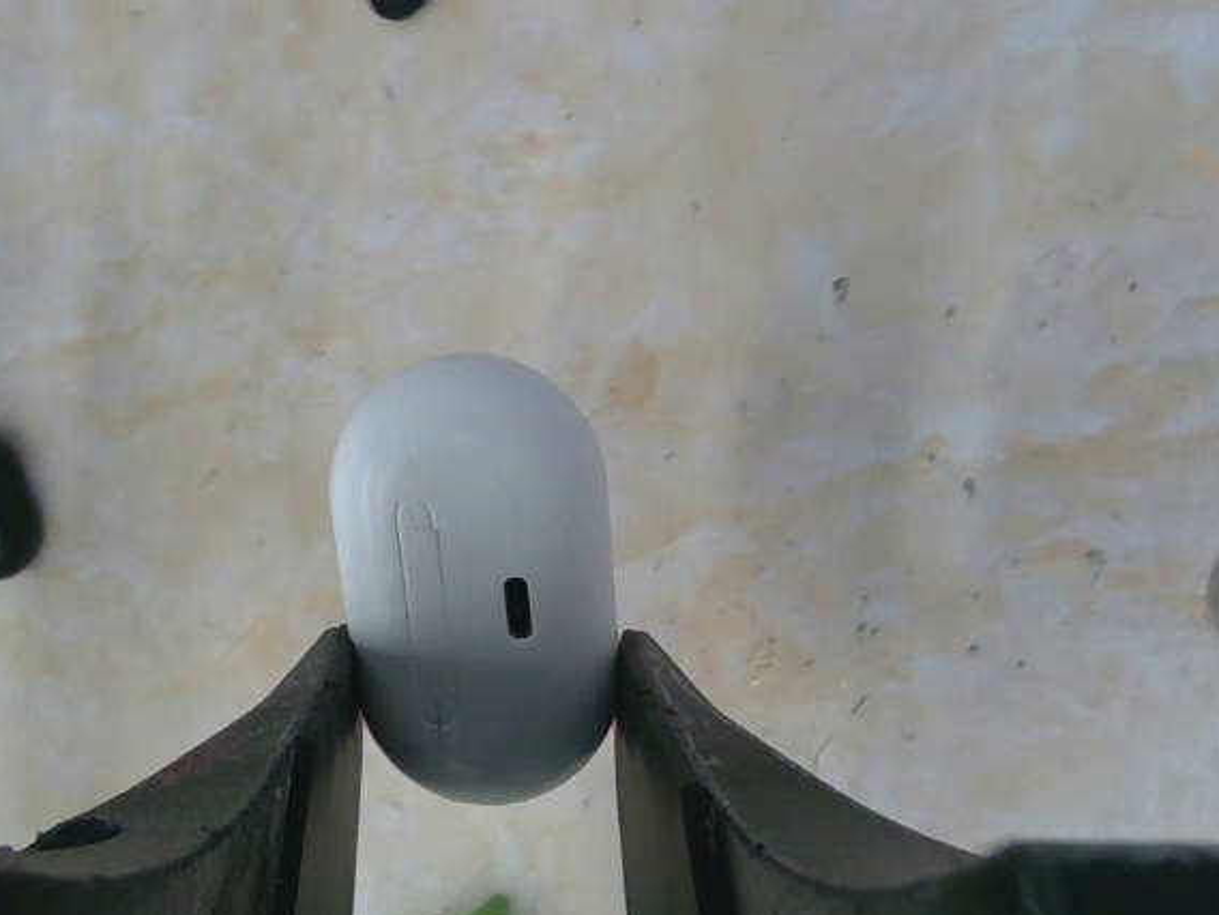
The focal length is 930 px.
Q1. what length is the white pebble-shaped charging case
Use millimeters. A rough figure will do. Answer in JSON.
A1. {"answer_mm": 64}

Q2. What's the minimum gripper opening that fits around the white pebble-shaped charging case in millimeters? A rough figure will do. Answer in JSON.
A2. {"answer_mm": 37}

